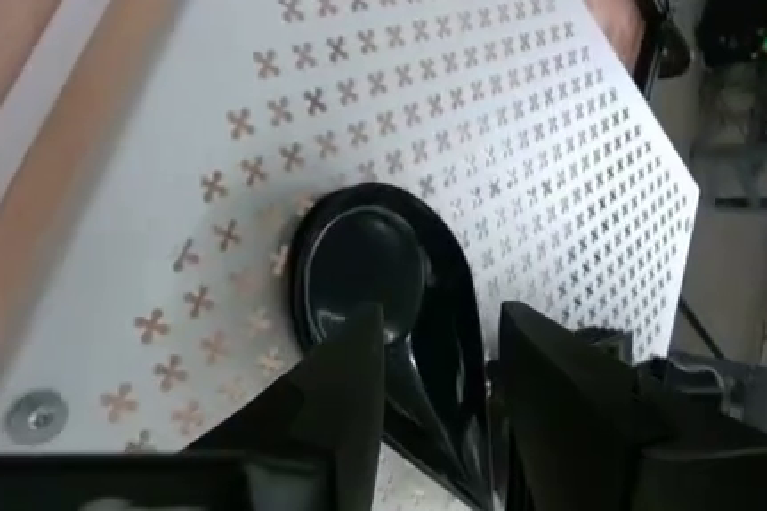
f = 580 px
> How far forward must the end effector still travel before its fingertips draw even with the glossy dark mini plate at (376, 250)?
Around 4.6 cm
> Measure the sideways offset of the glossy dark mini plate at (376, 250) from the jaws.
1.7 cm to the left
